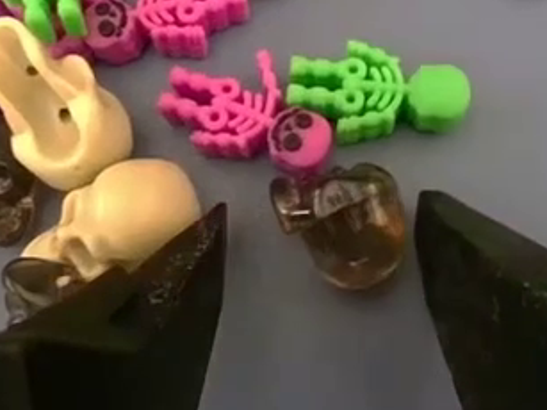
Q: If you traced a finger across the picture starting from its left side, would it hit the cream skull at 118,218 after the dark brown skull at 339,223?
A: No.
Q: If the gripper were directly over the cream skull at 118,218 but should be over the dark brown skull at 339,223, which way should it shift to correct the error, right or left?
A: Right.
